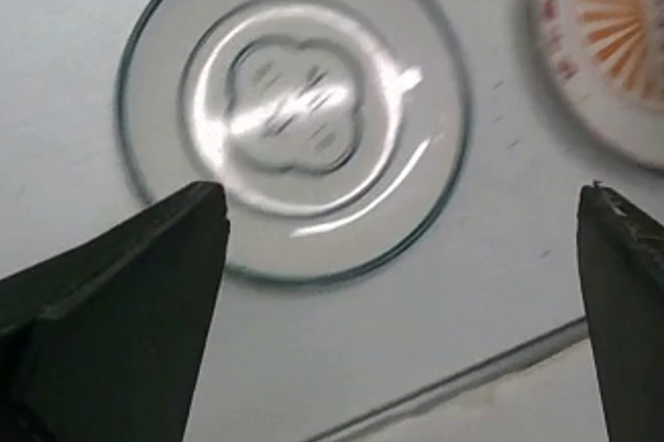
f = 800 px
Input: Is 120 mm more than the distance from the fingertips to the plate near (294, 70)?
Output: no
